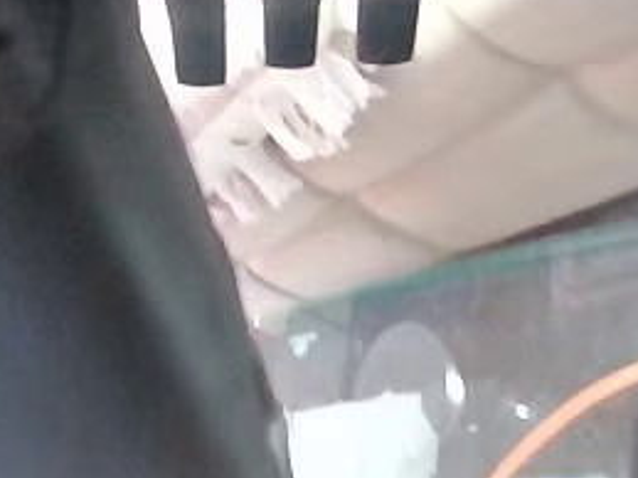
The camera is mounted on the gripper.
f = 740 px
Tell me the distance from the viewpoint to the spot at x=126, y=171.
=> 6.4 cm
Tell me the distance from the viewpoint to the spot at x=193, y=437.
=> 8.3 cm
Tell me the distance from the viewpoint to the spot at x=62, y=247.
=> 6.1 cm
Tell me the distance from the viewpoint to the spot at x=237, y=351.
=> 8.7 cm
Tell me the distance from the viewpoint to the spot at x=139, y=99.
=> 6.5 cm
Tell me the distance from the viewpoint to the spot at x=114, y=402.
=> 7.3 cm
